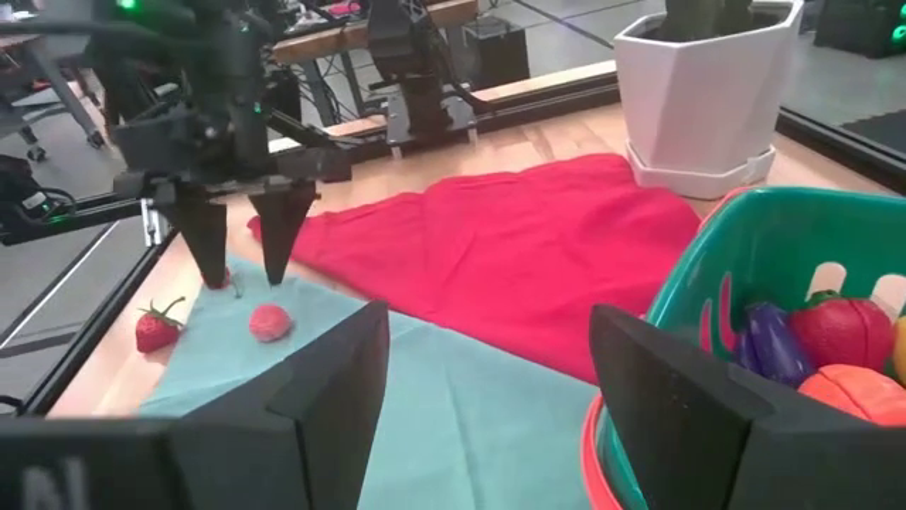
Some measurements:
Determine where the purple eggplant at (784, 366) lies with respect to the gripper's fingertips, reporting x, y, z in cm with camera axes x right, y down, z forward. Answer: (16.3, 4.1, 12.7)
